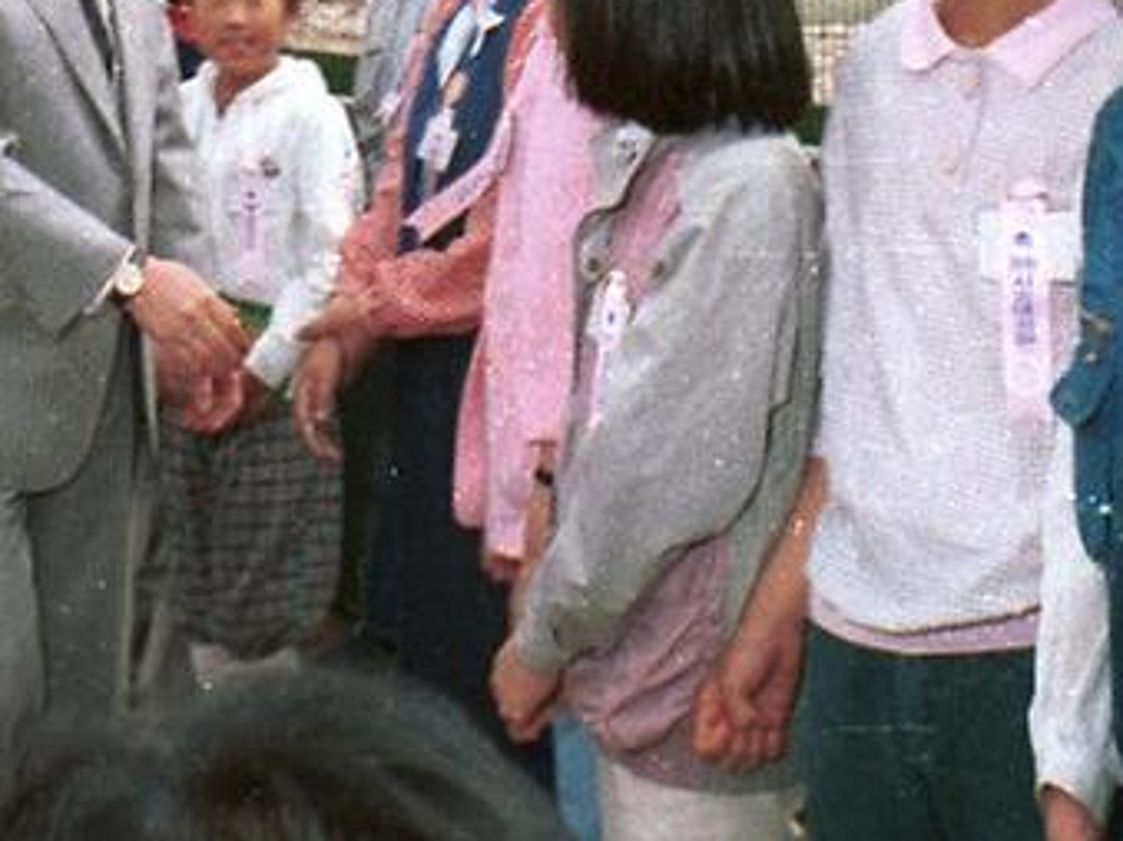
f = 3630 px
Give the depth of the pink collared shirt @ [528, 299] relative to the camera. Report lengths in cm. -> 313 centimeters
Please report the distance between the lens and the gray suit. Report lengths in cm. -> 357 centimeters
